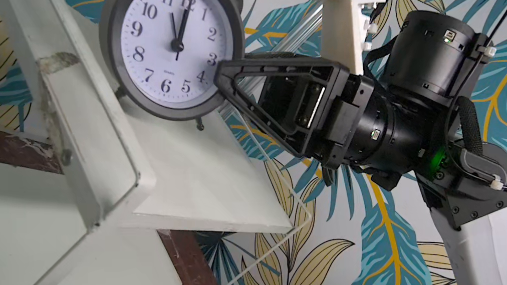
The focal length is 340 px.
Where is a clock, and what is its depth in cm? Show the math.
Position in the image: (173, 29)
Edges: (101, 15), (239, 15)
Size in pixels = 239 - 101 = 138 px
Physical size ~ 8.2 cm
Depth = focal length * physical size / size in pixels = 340 * 8.2 / 138 = 20.2 cm
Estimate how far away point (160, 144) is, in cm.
24.2
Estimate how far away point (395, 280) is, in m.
0.744
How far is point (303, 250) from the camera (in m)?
0.841
